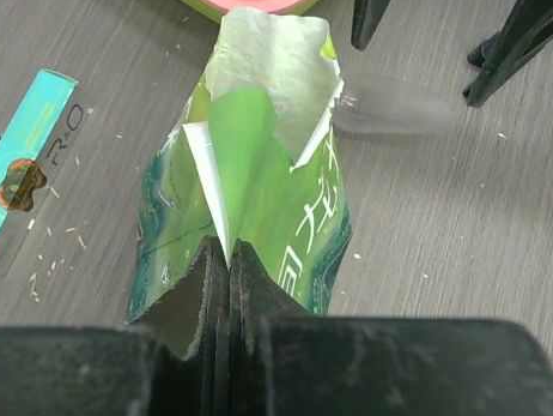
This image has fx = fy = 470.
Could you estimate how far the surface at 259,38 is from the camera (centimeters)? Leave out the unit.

23

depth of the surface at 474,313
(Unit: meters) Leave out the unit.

0.42

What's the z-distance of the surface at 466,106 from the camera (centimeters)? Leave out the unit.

47

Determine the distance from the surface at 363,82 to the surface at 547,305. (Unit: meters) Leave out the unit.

0.26

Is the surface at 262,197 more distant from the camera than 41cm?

No.

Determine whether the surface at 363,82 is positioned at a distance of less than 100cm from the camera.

Yes.

